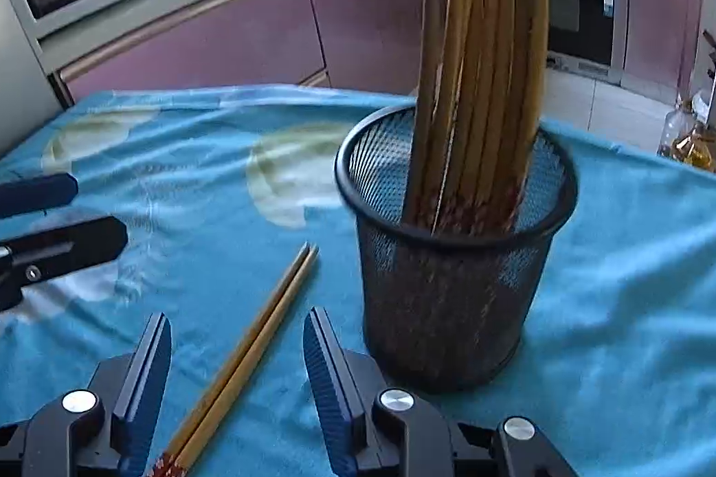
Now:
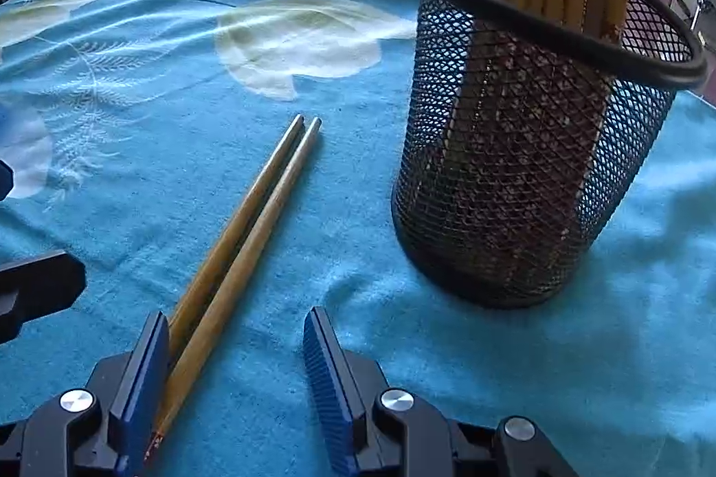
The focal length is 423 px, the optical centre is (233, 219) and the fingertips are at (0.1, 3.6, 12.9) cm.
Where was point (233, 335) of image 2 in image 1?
[242, 408]
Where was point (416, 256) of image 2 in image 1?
[375, 355]
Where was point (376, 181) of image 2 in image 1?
[354, 297]
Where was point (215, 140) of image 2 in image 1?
[240, 263]
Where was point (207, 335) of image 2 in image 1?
[221, 406]
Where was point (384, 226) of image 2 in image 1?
[355, 333]
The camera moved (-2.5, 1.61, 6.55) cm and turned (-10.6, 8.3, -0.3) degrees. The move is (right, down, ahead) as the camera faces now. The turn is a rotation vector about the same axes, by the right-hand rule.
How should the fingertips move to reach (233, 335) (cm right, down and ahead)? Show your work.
Same point in image 1: (242, 408)
Lens distortion: small
With the camera's turn undone = (242, 408) rotated by (10.6, -8.3, 0.3) degrees = (181, 321)
Parallax in x = 181 - 233 = -52 px
Pixels from centre = 181 - 233 = -52 px
Depth = (focal length * move right - pixels from centre * move ahead) / parallax = (423 * (-2.5) - (-52) * 6.55) / (-52) = (-1057.5 - (-340.6)) / (-52) = -716.9 / (-52) = 13.8 cm
Right of the camera = (x - centre x) * depth / focal length = (233 - 233) * 13.8 / 423 = 0.0 cm
Down from the camera = (y - centre y) * depth / focal length = (335 - 219) * 13.8 / 423 = 3.8 cm
Offset = (right, down, depth) - fingertips = (0.0, 3.8, 13.8) - (0.1, 3.6, 12.9) = (-0.1, 0.2, 0.9) cm
Is that point where the fingertips would close? maybe
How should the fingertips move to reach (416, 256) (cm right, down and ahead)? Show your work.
Same point in image 1: (375, 355)
Lens distortion: significant, but it mostly cancels in the depth
With the camera's turn undone = (375, 355) rotated by (10.6, -8.3, 0.3) degrees = (305, 270)
Parallax in x = 305 - 416 = -111 px
Pixels from centre = 305 - 233 = 72 px
Depth = (focal length * move right - pixels from centre * move ahead) / parallax = (423 * (-2.5) - 72 * 6.55) / (-111) = (-1057.5 - 471.6) / (-111) = -1529.1 / (-111) = 13.8 cm
Right of the camera ≈ 6.4 cm
Down from the camera ≈ 1.3 cm
Offset = (right, down, depth) - fingertips = (6.4, 1.3, 13.8) - (0.1, 3.6, 12.9) = (6.3, -2.3, 0.9) cm
Is that point where the fingertips would close? no
